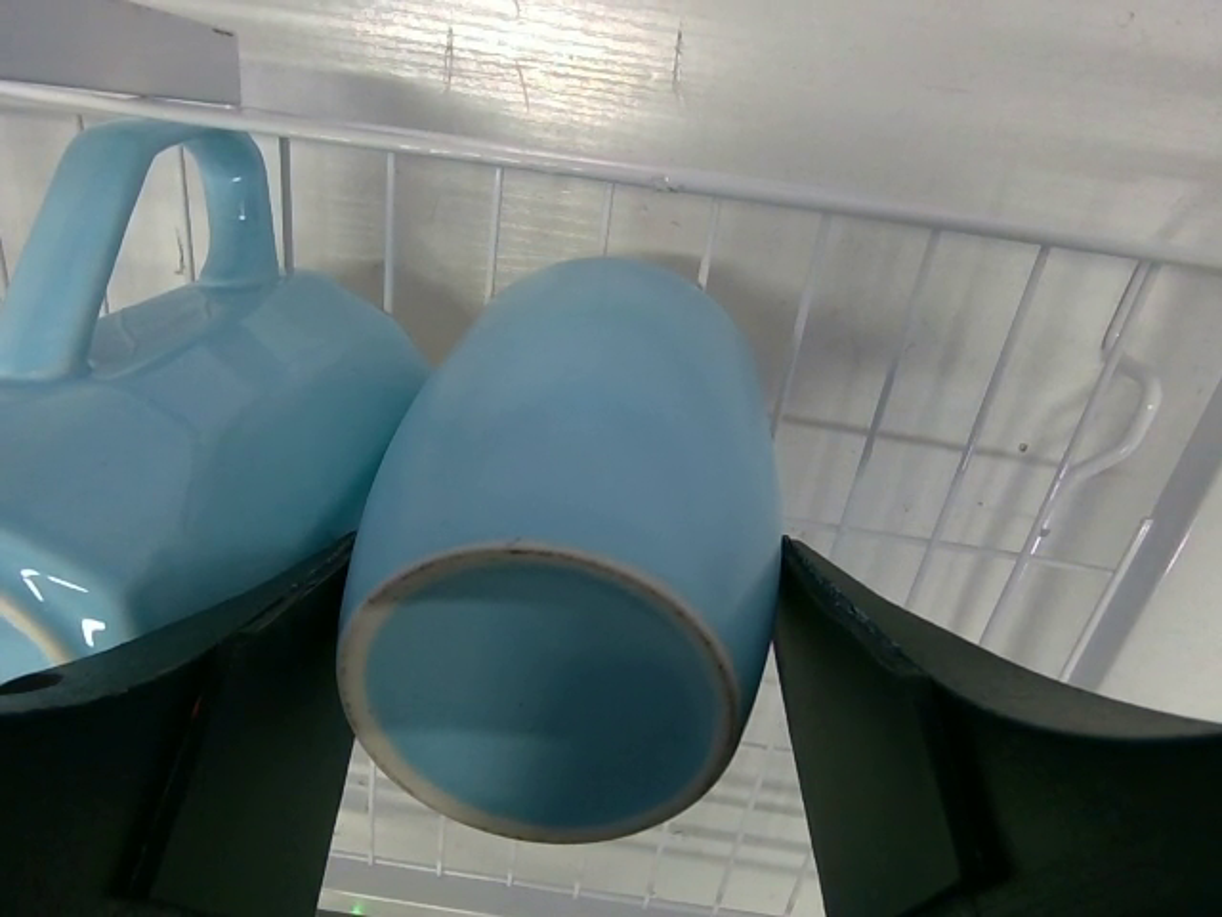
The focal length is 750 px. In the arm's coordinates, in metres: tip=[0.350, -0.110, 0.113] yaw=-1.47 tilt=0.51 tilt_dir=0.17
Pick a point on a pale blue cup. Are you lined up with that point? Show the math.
Pale blue cup: pixel (562, 593)
Spot straight below the gripper: (578, 552)
Offset right in the picture ≈ 0.002 m
Offset up in the picture ≈ 0.019 m, ignoring height (the point only appears below the landing spot because of the viewpoint)
Picture right, in the arm's axes = (cos(yaw), sin(yaw)) = (cos(-1.47), sin(-1.47)) = (0.101, -0.995)
Picture up, in the arm's axes = (-sin(yaw), cos(yaw)) = (0.995, 0.101)
Move = offset right × picture right + offset up × picture up = 0.002 × (0.101, -0.995) + 0.019 × (0.995, 0.101) = (0.019, 0.000) m
New position = tip + move = (0.350, -0.110) + (0.019, 0.000) = (0.369, -0.110) m
Length of the move = √(0.019² + 0.000²) = 0.019 m
Lined up (within 0.02 m)? 0.019 < 0.02, so yes
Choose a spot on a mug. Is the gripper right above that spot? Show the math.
Mug: pixel (197, 434)
Spot straight below the gripper: (578, 552)
Offset right in the picture ≈ -0.063 m
Offset up in the picture ≈ 0.029 m
Picture right, in the arm's axes = (cos(yaw), sin(yaw)) = (cos(-1.47), sin(-1.47)) = (0.101, -0.995)
Picture up, in the arm's axes = (-sin(yaw), cos(yaw)) = (0.995, 0.101)
Move = offset right × picture right + offset up × picture up = -0.063 × (0.101, -0.995) + 0.029 × (0.995, 0.101) = (0.022, 0.066) m
New position = tip + move = (0.350, -0.110) + (0.022, 0.066) = (0.372, -0.044) m
Length of the move = √(0.022² + 0.066²) = 0.070 m
Lined up (within 0.02 m)? 0.070 ≥ 0.02, so no
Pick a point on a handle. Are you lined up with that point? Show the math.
Handle: pixel (48, 316)
Spot straight below the gripper: (578, 552)
Offset right in the picture ≈ -0.084 m
Offset up in the picture ≈ 0.049 m
Picture right, in the arm's axes = (cos(yaw), sin(yaw)) = (cos(-1.47), sin(-1.47)) = (0.101, -0.995)
Picture up, in the arm's axes = (-sin(yaw), cos(yaw)) = (0.995, 0.101)
Move = offset right × picture right + offset up × picture up = -0.084 × (0.101, -0.995) + 0.049 × (0.995, 0.101) = (0.040, 0.089) m
New position = tip + move = (0.350, -0.110) + (0.040, 0.089) = (0.390, -0.021) m
Length of the move = √(0.040² + 0.089²) = 0.098 m
Lined up (within 0.02 m)? 0.098 ≥ 0.02, so no
